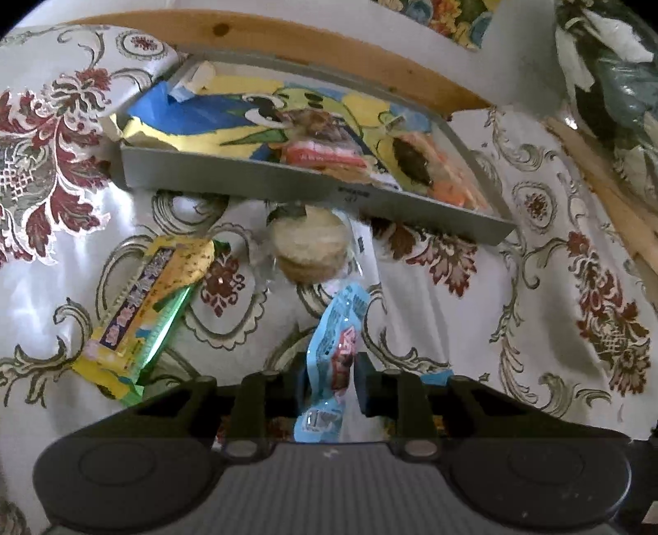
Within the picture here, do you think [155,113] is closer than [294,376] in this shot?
No

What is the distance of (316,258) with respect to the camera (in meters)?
0.180

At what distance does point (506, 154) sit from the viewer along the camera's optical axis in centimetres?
34.6

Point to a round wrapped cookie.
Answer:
[308,251]

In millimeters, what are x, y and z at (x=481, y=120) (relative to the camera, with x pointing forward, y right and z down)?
(367, 224, -245)

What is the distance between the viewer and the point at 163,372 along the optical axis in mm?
134

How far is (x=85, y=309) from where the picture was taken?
0.474 ft

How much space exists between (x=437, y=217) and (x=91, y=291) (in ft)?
0.874

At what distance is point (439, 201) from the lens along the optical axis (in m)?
0.225

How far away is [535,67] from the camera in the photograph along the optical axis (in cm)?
44.0

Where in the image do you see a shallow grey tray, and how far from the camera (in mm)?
(287, 181), 195 mm

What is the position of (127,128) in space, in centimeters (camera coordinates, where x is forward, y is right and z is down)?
(15.5, -14.2, -10.9)

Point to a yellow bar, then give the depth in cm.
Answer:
[151, 305], 14.3 cm

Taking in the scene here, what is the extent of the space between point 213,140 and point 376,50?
0.969ft

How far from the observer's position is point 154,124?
0.185 metres

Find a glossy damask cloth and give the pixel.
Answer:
(473,313)

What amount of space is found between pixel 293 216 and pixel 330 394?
110 millimetres

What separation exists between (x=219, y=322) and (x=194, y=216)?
0.298 feet

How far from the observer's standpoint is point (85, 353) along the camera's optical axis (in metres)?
0.124

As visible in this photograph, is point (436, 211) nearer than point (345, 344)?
No

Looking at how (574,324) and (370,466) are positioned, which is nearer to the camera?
(370,466)

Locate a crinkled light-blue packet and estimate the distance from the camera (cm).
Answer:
(335, 354), 13.9 cm
